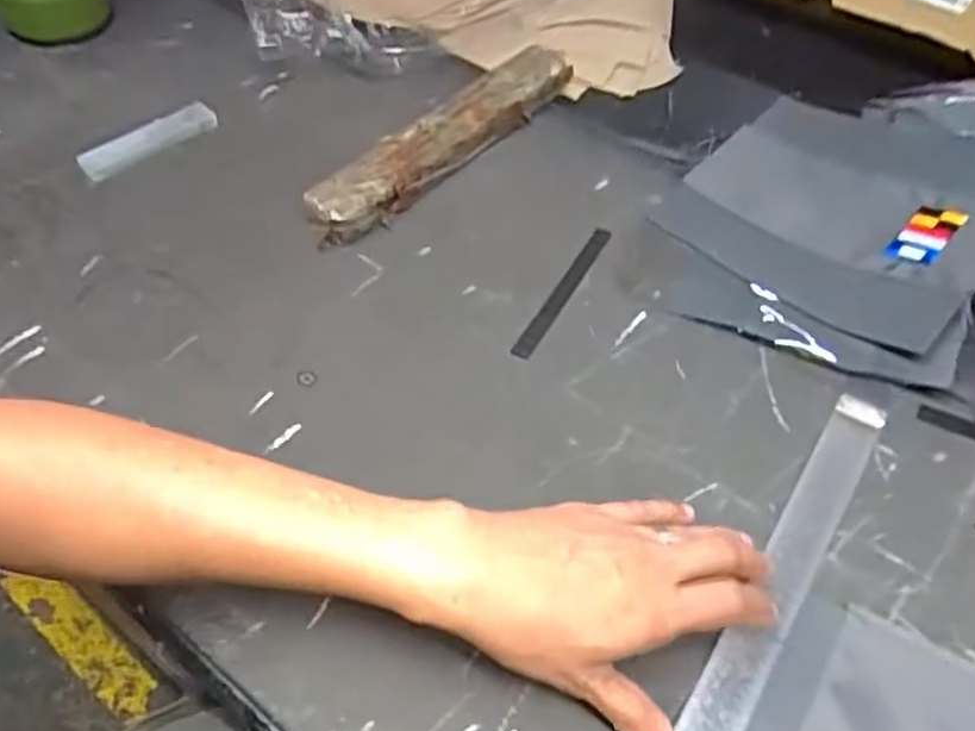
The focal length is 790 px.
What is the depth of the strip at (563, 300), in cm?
54.8
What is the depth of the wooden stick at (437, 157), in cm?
60.2
